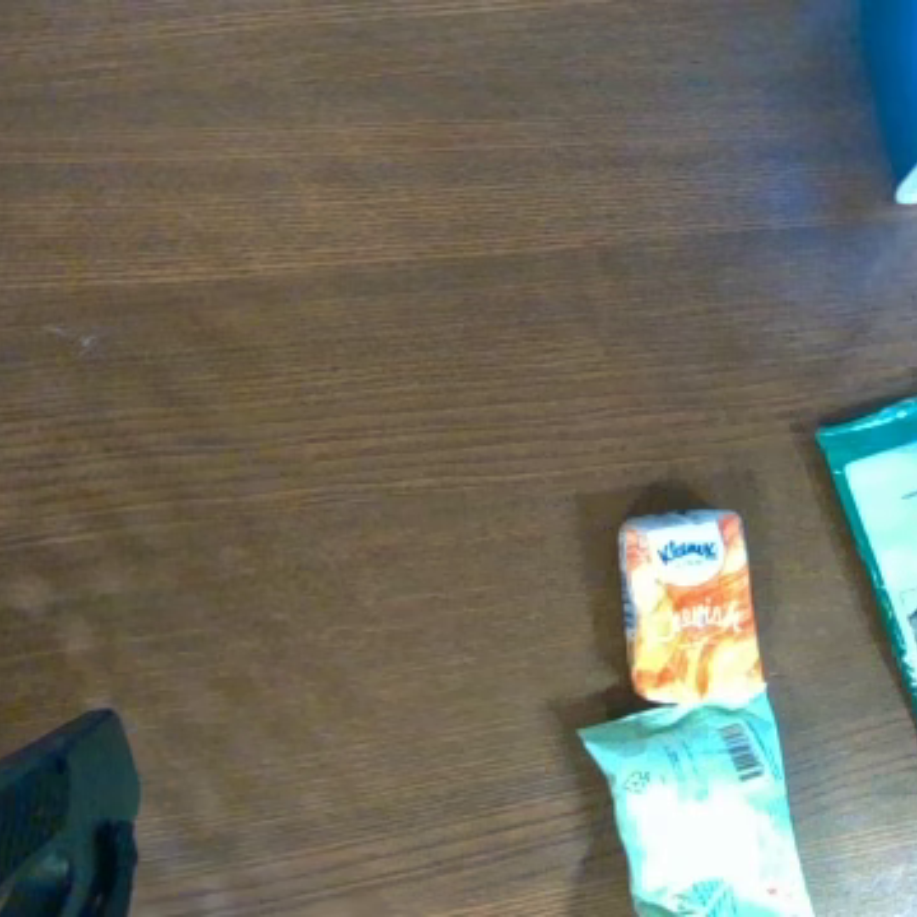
If something struck the barcode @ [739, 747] on its right as seen in the photo, would the barcode move toward the edge or the middle of the frame?
Answer:
The middle
Would shifting the gripper to the right, as the camera sees it, shrink its sideways misalignment with the barcode?
Answer:
Yes
